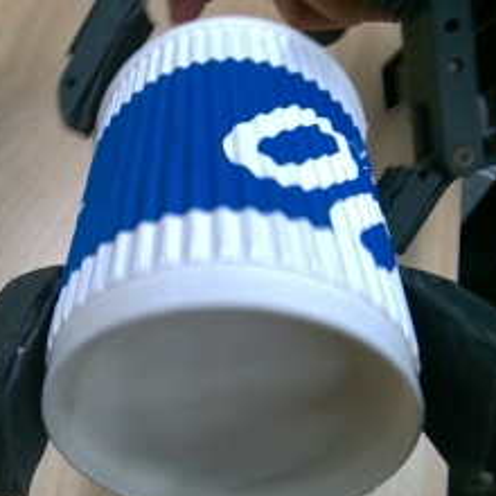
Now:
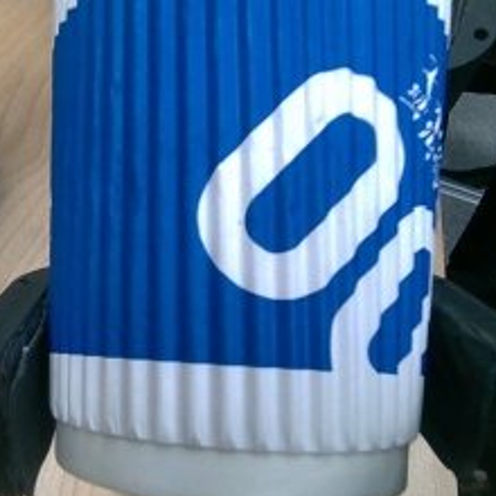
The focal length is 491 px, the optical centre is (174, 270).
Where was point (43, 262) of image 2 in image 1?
[28, 209]
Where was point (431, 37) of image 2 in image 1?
moved
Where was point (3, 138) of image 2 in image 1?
out of view
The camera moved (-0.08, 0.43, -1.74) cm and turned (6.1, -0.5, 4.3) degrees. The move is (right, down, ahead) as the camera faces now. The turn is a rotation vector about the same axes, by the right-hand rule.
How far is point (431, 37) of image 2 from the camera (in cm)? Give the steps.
Match in image 1: it moved, so can't triangulate
Depth ≈ 6.1 cm
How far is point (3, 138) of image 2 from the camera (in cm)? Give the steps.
Match in image 1: out of view, so can't triangulate
Depth ≈ 26.7 cm
